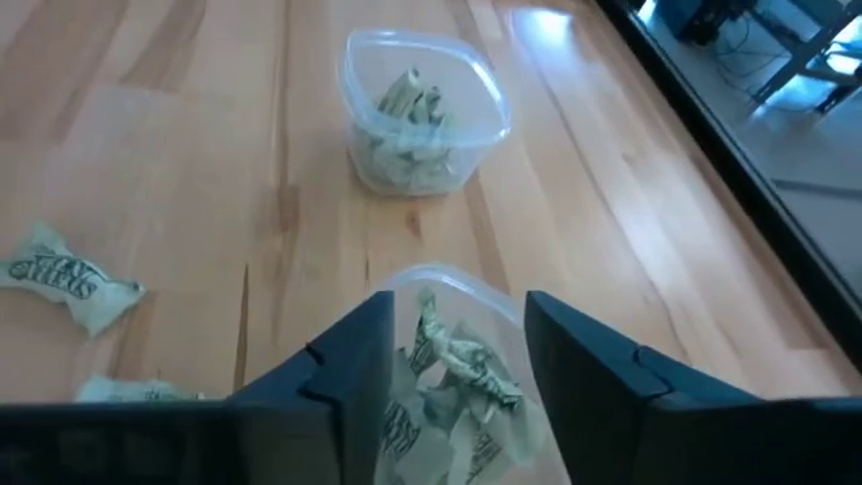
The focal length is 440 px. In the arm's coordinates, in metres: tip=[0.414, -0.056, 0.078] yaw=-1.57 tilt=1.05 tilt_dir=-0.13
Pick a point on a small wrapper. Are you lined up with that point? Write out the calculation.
Small wrapper: at (43, 270)
Spot straight below the gripper: (430, 377)
Offset right in the picture ≈ -0.143 m
Offset up in the picture ≈ 0.039 m
Picture right, in the arm's axes = (cos(yaw), sin(yaw)) = (cos(-1.57), sin(-1.57)) = (0.001, -1.000)
Picture up, in the arm's axes = (-sin(yaw), cos(yaw)) = (1.000, 0.001)
Move = offset right * picture right + offset up * picture up = -0.143 * (0.001, -1.000) + 0.039 * (1.000, 0.001) = (0.039, 0.143) m
Target = tip + move = (0.414, -0.056) + (0.039, 0.143) = (0.453, 0.087) m
Distance to move = sqrt(0.039^2 + 0.143^2) = 0.148 m
Lined up (within 0.02 m)? 0.148 >= 0.02, so no
